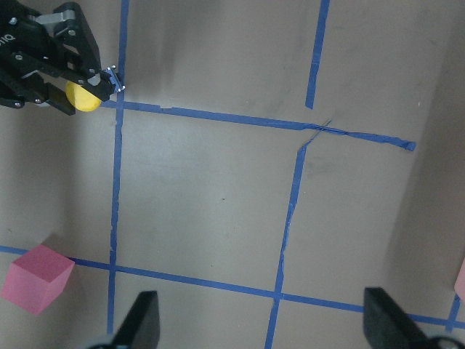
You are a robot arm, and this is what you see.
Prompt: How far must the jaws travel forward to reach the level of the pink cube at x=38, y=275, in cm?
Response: About 27.3 cm along the axis.

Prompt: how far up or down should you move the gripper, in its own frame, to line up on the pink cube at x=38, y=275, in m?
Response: Move the gripper 0.104 m down.

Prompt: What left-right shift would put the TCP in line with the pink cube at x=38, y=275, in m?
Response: 0.274 m to the left or so.

